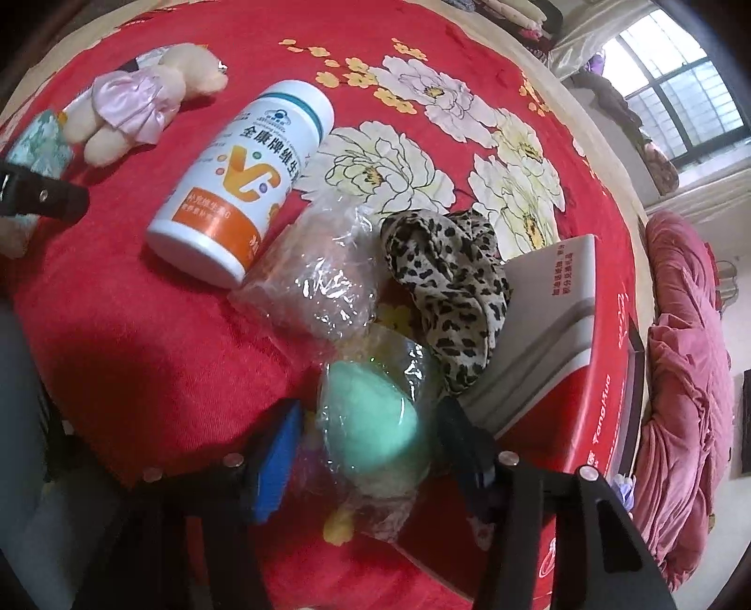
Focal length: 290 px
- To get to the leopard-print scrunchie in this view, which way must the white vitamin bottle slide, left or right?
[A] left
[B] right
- B
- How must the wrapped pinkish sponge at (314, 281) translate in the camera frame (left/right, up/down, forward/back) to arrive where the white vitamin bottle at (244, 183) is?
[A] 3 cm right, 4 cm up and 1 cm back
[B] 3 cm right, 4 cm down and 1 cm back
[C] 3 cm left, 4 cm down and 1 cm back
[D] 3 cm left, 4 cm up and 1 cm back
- D
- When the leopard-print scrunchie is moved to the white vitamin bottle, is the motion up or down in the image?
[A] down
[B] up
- B
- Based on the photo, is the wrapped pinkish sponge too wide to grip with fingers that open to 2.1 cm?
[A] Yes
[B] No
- A
